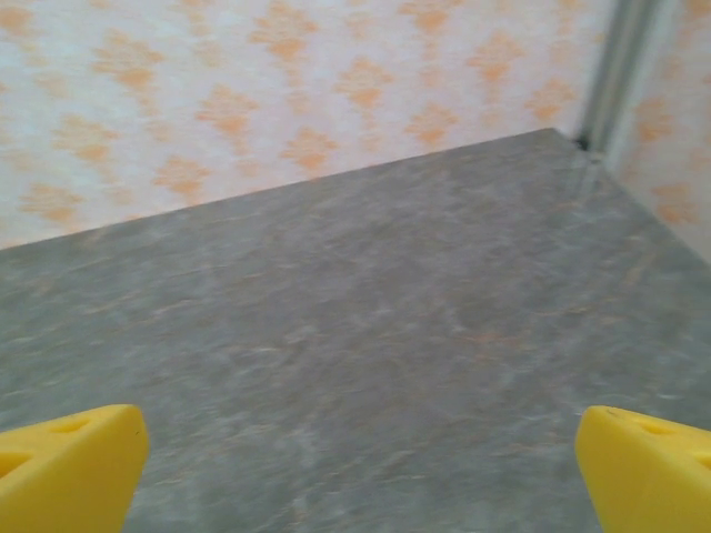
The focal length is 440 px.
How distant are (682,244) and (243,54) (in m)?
0.434

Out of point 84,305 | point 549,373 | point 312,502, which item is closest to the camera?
point 312,502

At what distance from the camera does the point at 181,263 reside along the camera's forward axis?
43.2 centimetres

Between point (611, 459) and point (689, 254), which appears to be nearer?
point (611, 459)

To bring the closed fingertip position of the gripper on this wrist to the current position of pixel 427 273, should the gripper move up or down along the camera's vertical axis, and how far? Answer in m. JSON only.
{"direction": "up", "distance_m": 0.026}

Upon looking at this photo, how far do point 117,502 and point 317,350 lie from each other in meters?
0.262

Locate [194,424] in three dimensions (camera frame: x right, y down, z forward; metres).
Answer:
(-0.119, 0.117, 0.312)

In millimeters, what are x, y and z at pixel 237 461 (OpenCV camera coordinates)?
(-83, 134, 290)

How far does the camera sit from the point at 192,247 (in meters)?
0.448

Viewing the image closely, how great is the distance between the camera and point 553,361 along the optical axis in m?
0.316

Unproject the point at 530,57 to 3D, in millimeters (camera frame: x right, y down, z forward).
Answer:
(184, -222, 464)

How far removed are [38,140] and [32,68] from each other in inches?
2.81

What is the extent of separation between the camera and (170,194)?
1.597 feet

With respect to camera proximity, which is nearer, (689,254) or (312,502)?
(312,502)

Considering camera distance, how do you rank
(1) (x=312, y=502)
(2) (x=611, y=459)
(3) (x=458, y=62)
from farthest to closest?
(3) (x=458, y=62) > (1) (x=312, y=502) > (2) (x=611, y=459)

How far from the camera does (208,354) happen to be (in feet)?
1.157

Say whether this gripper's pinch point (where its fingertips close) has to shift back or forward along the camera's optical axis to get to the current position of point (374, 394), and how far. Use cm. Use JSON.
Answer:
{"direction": "forward", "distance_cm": 22.0}

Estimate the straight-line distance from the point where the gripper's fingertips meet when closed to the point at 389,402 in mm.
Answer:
225

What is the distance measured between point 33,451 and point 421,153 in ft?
1.615

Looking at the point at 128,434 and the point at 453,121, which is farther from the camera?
the point at 453,121

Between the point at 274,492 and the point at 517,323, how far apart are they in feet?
0.702

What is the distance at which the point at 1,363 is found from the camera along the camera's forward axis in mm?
369

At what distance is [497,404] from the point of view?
11.76 inches

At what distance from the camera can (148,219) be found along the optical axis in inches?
19.31

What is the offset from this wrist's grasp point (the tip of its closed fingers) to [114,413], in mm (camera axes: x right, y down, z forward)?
(-48, -6, -9)

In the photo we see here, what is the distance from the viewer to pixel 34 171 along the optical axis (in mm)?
439

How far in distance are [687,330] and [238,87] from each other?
17.29 inches
